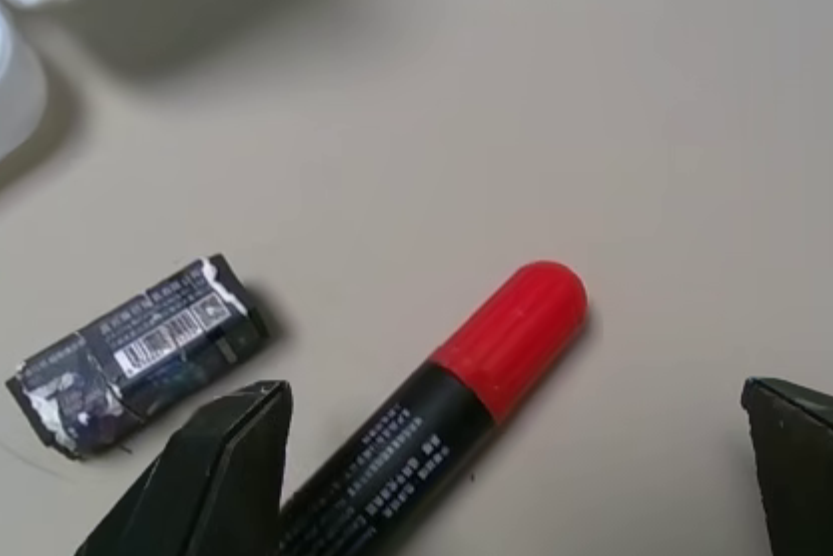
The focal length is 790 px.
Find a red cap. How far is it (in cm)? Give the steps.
Position in the image: (516, 343)
Edges: (486, 300), (551, 365)
Size in pixels = √((551 - 486)² + (365 - 300)²) = 92 px
Physical size ≈ 1.7 cm
Depth = focal length × physical size / size in pixels = 790 × 1.7 / 92 = 14.6 cm
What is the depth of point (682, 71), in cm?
17.4
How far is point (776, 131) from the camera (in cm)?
17.1
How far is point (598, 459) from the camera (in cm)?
14.7
